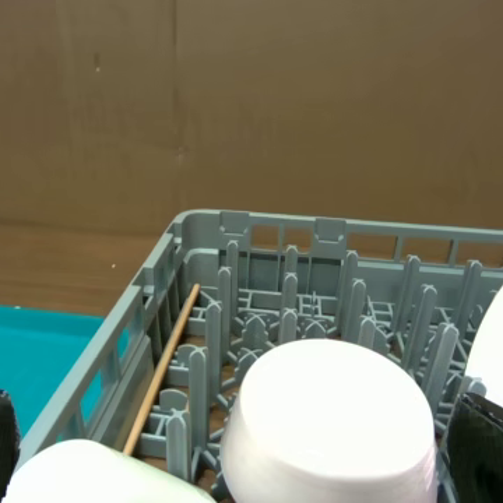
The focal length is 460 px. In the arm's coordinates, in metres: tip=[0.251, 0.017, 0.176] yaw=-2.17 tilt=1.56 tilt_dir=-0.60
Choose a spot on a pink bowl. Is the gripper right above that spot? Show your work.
Pink bowl: at (333, 421)
Spot straight below the gripper: below the image
Offset right in the image ≈ 0.052 m
Offset up in the image ≈ 0.091 m
Image right, in the arm's axes = (cos(yaw), sin(yaw)) = (cos(-2.17), sin(-2.17)) = (-0.564, -0.826)
Image up, in the arm's axes = (-sin(yaw), cos(yaw)) = (0.826, -0.564)
Move = offset right × image right + offset up × image up = 0.052 × (-0.564, -0.826) + 0.091 × (0.826, -0.564) = (0.046, -0.094) m
Goal = tip + move = (0.251, 0.017) + (0.046, -0.094) = (0.297, -0.077) m
Distance to move = √(0.046² + (-0.094)²) = 0.105 m
Lined up (within 0.02 m)? 0.105 ≥ 0.02, so no
